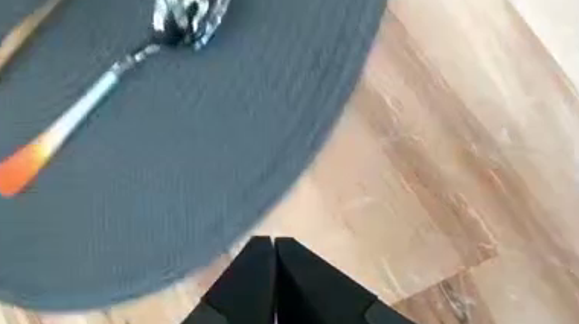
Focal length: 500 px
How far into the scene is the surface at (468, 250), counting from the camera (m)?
about 0.172 m
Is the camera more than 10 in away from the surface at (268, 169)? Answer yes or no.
no
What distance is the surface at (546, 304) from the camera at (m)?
about 0.165 m
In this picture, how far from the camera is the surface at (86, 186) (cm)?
about 22.4 cm
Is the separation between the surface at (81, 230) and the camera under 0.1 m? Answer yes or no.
no
